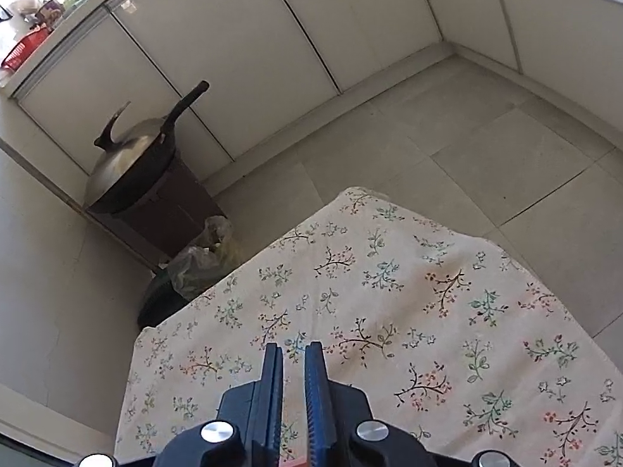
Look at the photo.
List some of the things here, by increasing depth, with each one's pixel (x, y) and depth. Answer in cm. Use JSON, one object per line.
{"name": "red plastic basket", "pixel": [29, 42], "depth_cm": 85.4}
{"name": "clear plastic bag", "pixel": [214, 253], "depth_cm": 93.0}

